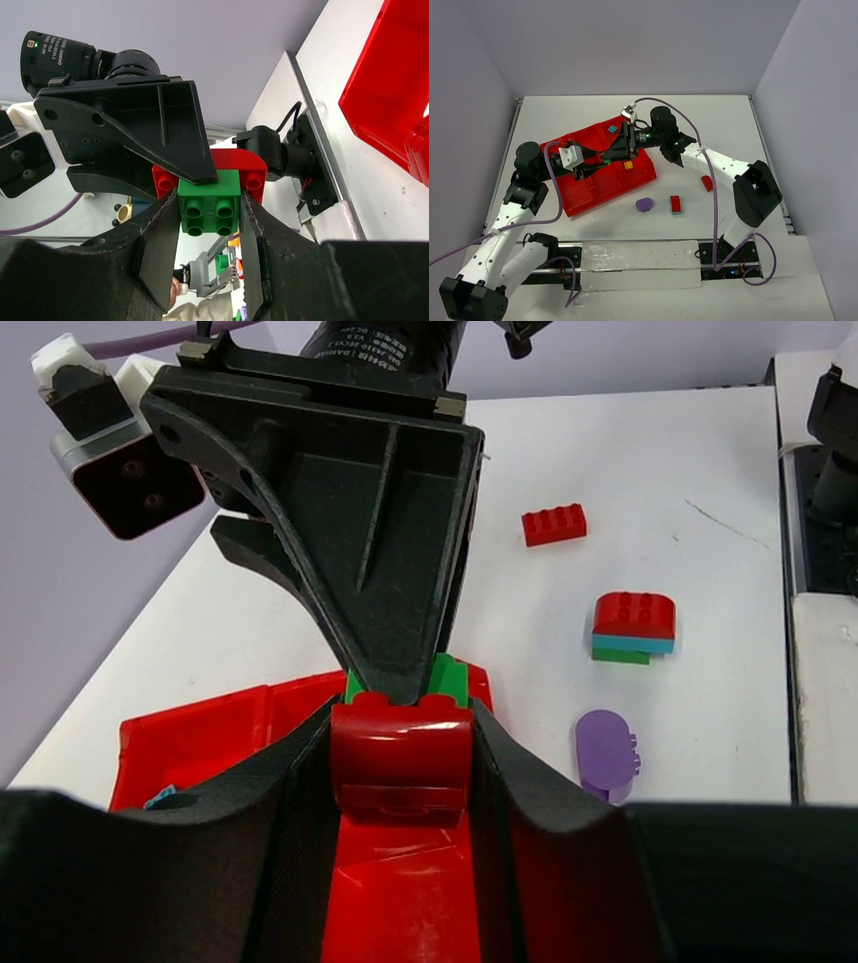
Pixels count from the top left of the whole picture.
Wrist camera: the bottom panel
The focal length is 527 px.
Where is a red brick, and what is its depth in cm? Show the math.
Position in the image: (403, 760)
Edges: (398, 820), (403, 705)
Apparent size = √((403 - 398)² + (820 - 705)²) = 115 px
Real size ≈ 2.8 cm
Depth = focal length · real size / apparent size = 527 · 2.8 / 115 = 12.8 cm
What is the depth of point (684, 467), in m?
0.576
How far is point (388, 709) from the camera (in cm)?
12.1
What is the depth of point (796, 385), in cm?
59.4
